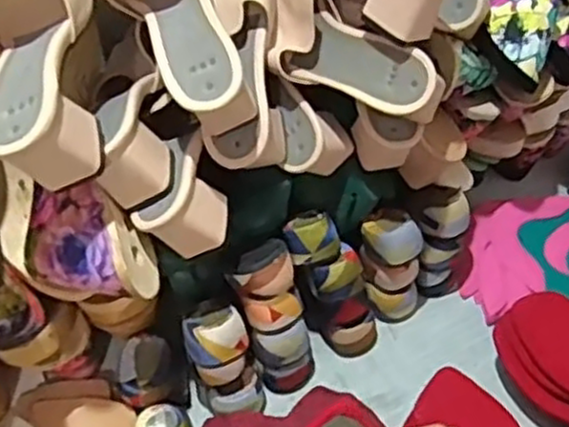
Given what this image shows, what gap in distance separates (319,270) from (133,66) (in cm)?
24.5

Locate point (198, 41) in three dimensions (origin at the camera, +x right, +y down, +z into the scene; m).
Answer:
(-0.062, -0.129, 0.568)

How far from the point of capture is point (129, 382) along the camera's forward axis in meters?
0.680

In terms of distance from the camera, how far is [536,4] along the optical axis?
2.144 feet

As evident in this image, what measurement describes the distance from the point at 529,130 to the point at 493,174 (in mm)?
94

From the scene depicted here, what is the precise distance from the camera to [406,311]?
75.5 cm

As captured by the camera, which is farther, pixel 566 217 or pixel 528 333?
pixel 566 217

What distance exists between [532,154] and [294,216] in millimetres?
298

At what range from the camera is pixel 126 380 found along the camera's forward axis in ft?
2.231

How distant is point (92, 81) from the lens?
0.660m

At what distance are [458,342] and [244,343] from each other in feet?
0.756

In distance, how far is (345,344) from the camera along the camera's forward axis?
727mm

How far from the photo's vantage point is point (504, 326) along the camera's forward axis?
67.2cm

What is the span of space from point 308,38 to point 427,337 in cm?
33.1

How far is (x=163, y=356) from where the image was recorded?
69.7cm

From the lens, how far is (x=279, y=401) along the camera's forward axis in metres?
0.728

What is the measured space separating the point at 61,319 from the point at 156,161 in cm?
17.4

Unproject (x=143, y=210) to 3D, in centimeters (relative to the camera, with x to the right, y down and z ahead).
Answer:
(-10.6, -0.2, 59.4)

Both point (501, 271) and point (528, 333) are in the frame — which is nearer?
point (528, 333)

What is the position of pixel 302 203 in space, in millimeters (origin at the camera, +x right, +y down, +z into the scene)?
(19, -9, 706)

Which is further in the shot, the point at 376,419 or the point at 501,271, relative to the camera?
the point at 501,271
